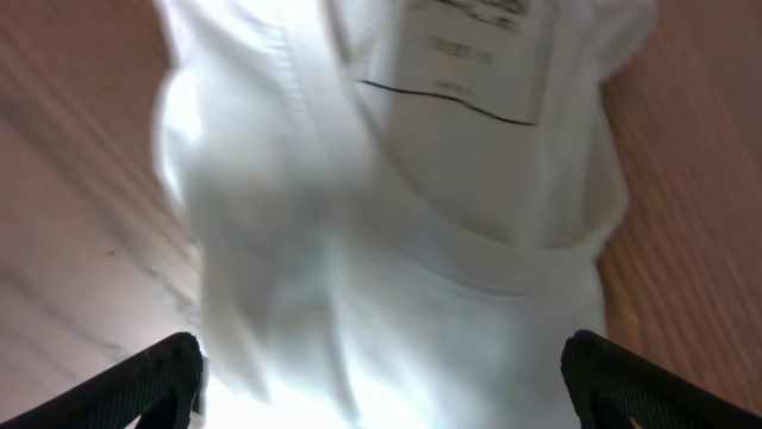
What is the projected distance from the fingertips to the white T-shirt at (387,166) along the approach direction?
The remaining forward travel before the fingers are even with the white T-shirt at (387,166) is 13.1 cm.
